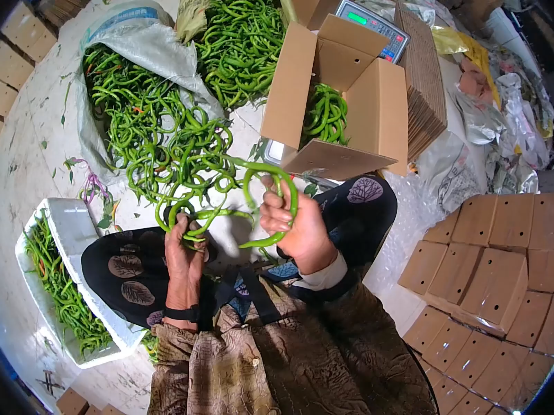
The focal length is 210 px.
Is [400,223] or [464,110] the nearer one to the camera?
[400,223]

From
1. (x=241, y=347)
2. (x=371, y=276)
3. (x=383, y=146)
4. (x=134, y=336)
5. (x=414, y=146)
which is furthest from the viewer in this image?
(x=371, y=276)

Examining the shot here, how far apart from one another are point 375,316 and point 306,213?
0.23 metres

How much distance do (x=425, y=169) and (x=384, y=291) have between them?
0.55 m

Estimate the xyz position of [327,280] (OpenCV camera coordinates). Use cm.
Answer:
(7.3, 10.8, 29.4)

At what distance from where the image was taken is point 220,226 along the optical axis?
0.71m

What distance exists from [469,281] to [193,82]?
112.7 centimetres

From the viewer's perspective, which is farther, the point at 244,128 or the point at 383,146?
the point at 244,128

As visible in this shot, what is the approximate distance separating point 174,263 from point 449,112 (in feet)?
5.00

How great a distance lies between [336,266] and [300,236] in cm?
7.3

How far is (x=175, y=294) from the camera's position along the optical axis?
1.071 feet

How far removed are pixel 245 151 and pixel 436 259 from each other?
2.917ft

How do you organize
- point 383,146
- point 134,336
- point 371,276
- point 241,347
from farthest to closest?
point 371,276 > point 134,336 > point 383,146 > point 241,347

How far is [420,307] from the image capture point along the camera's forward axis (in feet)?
2.87

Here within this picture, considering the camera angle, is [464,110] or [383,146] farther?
[464,110]

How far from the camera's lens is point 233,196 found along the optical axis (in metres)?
0.72

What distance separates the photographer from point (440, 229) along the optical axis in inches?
30.39

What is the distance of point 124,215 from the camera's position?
656mm

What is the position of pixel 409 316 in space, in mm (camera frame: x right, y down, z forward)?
(700, 594, 869)

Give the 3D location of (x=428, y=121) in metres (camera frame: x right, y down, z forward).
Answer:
(0.438, -0.241, 0.463)

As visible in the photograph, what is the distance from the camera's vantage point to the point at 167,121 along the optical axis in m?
0.68

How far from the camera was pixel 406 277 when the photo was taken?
2.683 ft

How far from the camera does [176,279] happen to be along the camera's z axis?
32.7 cm
